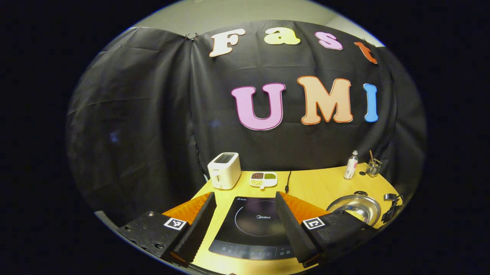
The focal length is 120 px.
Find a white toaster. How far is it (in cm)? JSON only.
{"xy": [224, 170], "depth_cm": 56.5}
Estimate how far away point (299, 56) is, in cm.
50.9
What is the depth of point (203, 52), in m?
0.664
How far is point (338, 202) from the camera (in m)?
0.339
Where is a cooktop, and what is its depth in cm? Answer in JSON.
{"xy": [254, 229], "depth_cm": 29.0}
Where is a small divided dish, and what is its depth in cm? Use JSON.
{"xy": [263, 179], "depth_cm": 64.2}
